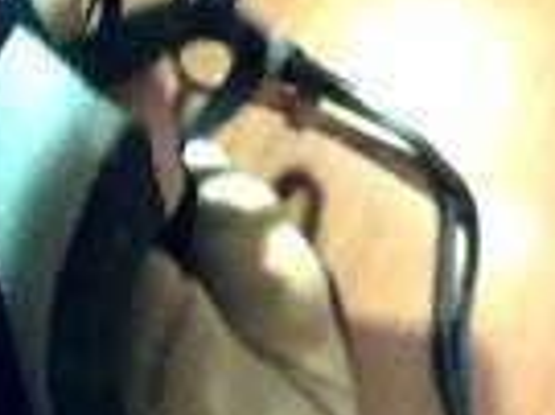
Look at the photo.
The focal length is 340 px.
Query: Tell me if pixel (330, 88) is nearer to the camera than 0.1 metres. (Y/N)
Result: Y
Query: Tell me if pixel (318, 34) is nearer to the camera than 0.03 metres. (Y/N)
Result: N
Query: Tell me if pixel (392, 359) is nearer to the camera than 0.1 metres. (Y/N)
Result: Y
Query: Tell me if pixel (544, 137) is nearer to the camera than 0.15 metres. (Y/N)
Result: Y
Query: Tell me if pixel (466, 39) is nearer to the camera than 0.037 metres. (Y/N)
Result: N
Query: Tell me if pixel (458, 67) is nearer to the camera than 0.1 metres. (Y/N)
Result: Y
